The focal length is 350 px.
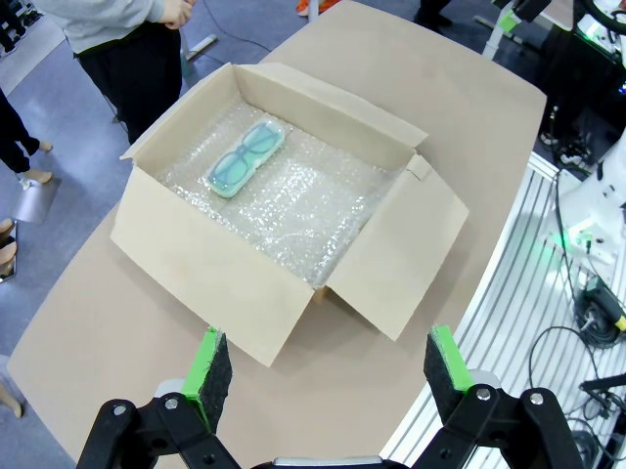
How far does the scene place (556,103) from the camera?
1521mm

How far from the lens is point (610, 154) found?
0.543m

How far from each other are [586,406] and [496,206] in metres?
0.523

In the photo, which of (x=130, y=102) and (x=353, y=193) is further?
(x=130, y=102)

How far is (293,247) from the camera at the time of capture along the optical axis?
1.754ft

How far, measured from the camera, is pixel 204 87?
56.6 centimetres

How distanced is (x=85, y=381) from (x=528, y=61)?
299.3cm

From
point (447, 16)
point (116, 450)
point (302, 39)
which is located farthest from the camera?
point (447, 16)

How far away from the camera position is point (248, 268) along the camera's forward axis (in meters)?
0.444

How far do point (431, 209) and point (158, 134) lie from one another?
0.449m

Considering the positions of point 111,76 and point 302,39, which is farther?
point 111,76

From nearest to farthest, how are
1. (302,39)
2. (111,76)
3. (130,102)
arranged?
(302,39) → (111,76) → (130,102)

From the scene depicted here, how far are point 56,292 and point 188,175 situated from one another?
324 mm

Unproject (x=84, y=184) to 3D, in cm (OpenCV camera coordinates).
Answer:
(-128.2, -31.5, 169.1)

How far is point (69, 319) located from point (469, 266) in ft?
2.212

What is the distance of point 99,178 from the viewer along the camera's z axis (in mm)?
1702

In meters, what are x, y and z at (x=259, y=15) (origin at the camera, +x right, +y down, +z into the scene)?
(-0.389, -1.640, 2.205)

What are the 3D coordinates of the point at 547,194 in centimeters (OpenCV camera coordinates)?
(59.6, -11.6, 76.3)

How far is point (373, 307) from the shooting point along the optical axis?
0.437 metres

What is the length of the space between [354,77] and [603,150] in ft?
6.861

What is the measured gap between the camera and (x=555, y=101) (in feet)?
4.988

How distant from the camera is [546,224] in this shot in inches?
28.41

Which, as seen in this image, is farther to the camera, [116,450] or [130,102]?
[130,102]
